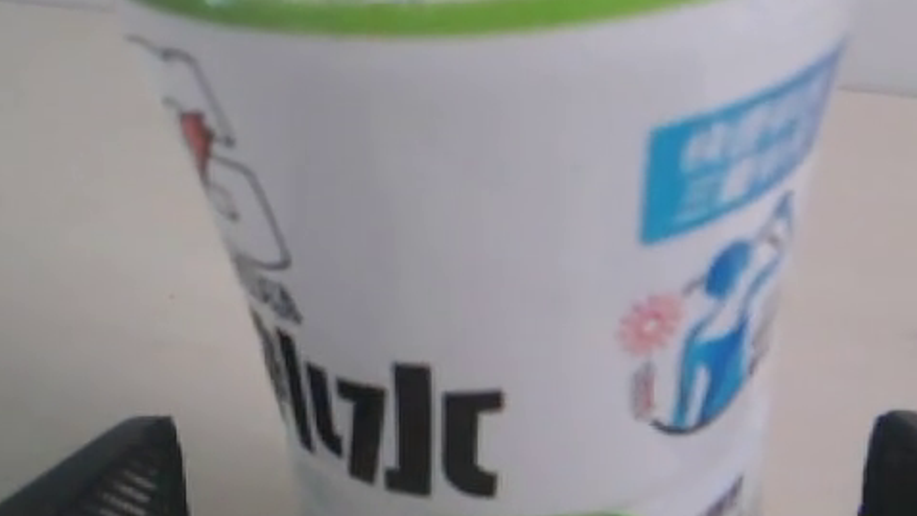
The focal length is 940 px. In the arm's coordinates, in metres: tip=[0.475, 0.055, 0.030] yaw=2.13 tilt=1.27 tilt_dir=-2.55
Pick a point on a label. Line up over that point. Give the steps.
Label: at (482, 334)
Spot straight below the gripper: below the image
Error right in the image ≈ -0.002 m
Error up in the image ≈ -0.011 m (measured in the arm's xy plane; from this camera angle, the point appears above the landing spot)
Image right, in the arm's axes = (cos(yaw), sin(yaw)) = (cos(2.13), sin(2.13)) = (-0.531, 0.848)
Image up, in the arm's axes = (-sin(yaw), cos(yaw)) = (-0.848, -0.531)
Move = error right · image right + error up · image up = -0.002 · (-0.531, 0.848) + (-0.011) · (-0.848, -0.531) = (0.010, 0.004) m
New position = tip + move = (0.475, 0.055) + (0.010, 0.004) = (0.485, 0.059) m
Distance to move = √(0.010² + 0.004²) = 0.011 m
Lined up to begin with (within 0.02 m)? 0.011 < 0.02, so yes
